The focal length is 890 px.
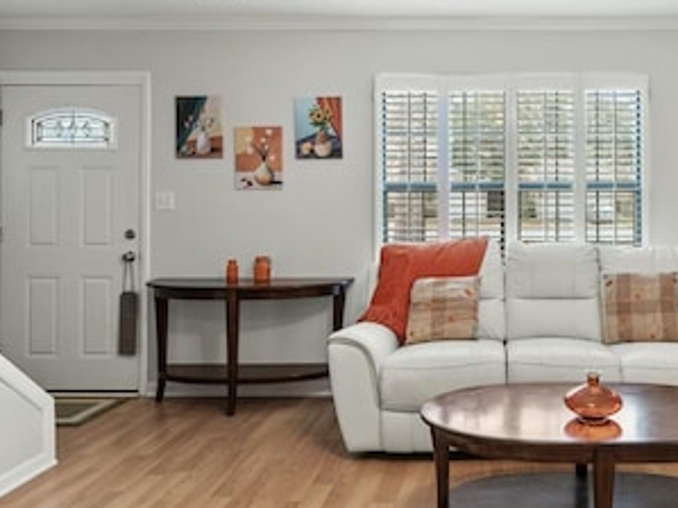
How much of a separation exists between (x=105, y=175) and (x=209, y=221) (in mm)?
715

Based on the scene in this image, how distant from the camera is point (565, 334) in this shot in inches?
190

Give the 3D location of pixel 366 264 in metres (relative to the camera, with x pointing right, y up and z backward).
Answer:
(0.18, -0.06, -5.74)

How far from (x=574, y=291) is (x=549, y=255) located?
0.25m

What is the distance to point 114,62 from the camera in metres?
5.97

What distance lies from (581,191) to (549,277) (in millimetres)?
829

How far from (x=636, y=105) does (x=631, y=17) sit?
1.81 ft

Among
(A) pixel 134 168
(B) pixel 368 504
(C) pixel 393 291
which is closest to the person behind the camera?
(B) pixel 368 504

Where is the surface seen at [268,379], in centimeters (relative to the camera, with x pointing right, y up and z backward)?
(-39, -72, -537)

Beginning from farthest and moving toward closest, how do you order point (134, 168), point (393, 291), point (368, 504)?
1. point (134, 168)
2. point (393, 291)
3. point (368, 504)

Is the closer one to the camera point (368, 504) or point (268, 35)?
point (368, 504)

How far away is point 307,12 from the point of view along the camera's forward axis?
5.50 meters

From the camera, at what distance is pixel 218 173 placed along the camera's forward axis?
590 centimetres

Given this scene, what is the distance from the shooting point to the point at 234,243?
19.4ft

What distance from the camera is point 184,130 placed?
592 centimetres

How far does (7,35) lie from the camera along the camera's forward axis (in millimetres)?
6073

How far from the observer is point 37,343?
20.0 feet

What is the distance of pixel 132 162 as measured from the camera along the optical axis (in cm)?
595

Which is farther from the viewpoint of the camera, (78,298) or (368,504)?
(78,298)

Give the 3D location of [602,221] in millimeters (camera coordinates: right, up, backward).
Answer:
(1663, 205, -5487)

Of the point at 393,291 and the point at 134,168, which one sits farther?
the point at 134,168

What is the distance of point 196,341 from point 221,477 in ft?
5.95

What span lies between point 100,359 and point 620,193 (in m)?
3.45
